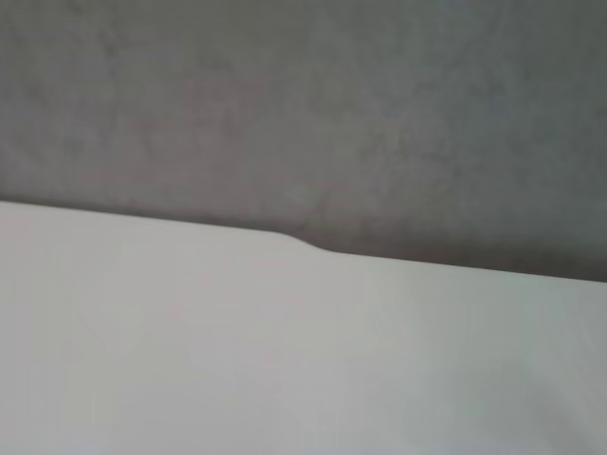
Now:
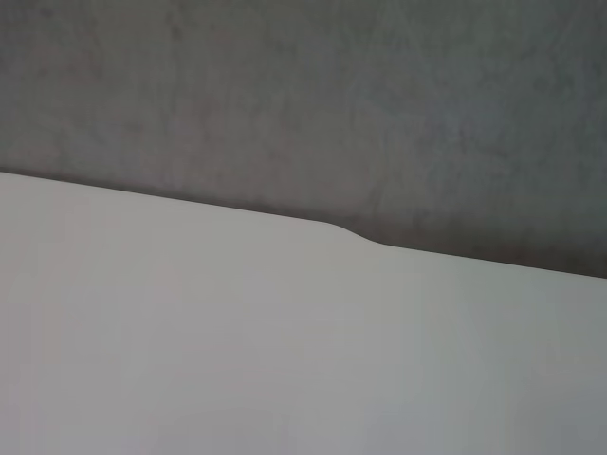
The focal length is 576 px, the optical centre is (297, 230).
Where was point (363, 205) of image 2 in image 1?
[310, 213]
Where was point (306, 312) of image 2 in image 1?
[252, 324]
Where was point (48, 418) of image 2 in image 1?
out of view
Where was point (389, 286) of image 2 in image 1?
[336, 293]
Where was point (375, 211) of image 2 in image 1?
[322, 219]
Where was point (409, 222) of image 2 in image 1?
[356, 228]
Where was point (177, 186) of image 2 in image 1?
[123, 202]
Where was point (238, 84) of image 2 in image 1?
[178, 99]
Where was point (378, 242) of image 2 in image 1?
[328, 249]
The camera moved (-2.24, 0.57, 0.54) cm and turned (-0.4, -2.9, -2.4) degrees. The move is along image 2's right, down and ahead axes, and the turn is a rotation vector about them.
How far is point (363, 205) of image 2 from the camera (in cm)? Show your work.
Same point in image 1: (310, 213)
Lens distortion: small
Corrected for the turn = (310, 213) rotated by (0.4, 2.9, 2.4) degrees = (340, 210)
Parallax in x = 340 − 363 = -23 px
Pixels from centre = 340 − 297 = 43 px
Depth = (focal length × move right − pixels from centre × move ahead) ÷ parallax = (576 × (-2.24) − 43 × 0.54) ÷ (-23) = (-1290.24 − 23.22) ÷ (-23) = -1313.46 ÷ (-23) = 57.1 cm
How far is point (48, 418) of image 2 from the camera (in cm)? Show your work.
Same point in image 1: out of view, so can't triangulate
Depth ≈ 32.8 cm
